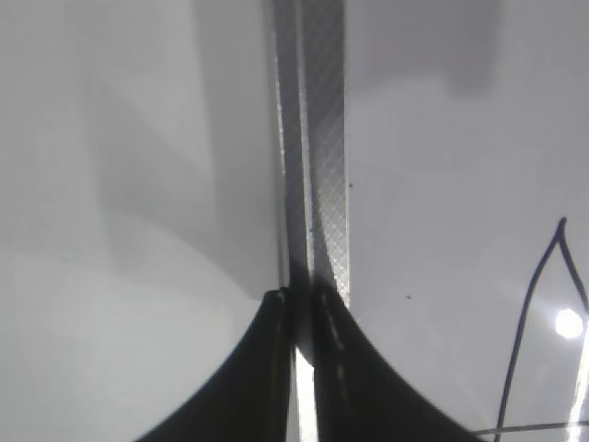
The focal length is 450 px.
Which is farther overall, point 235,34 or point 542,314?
point 542,314

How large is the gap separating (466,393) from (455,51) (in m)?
0.135

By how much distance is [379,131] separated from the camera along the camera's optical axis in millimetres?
151

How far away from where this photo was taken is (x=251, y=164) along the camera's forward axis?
15.0 centimetres

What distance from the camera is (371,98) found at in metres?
0.147

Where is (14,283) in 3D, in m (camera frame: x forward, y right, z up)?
(0.152, -0.093, -0.026)

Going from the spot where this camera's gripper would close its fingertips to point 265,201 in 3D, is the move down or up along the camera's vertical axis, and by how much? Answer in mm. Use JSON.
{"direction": "up", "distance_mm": 37}

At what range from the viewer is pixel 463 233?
0.168 meters

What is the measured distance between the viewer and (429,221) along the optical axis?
16.4cm

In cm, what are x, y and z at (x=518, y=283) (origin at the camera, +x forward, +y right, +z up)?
(17.8, 8.7, -3.0)

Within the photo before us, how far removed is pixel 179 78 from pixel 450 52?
87 millimetres

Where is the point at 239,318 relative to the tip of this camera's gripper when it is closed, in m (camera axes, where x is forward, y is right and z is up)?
(0.047, -0.023, -0.006)

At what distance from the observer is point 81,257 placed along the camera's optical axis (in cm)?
15.2

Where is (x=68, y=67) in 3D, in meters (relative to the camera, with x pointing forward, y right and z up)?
(0.133, -0.066, 0.040)

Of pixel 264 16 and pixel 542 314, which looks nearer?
pixel 264 16

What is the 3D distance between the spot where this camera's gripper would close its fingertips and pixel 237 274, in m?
0.048

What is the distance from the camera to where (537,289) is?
0.180 metres

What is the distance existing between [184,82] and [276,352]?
8.9cm

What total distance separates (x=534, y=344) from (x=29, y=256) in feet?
0.632

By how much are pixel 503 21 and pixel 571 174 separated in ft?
0.202

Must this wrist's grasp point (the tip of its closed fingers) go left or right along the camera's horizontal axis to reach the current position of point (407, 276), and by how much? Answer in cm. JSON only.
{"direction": "right", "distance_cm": 3.9}

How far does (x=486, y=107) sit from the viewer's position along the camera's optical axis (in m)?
0.155

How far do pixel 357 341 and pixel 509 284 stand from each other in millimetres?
113

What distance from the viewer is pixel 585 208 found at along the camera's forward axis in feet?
0.560

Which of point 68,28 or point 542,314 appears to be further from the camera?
point 542,314
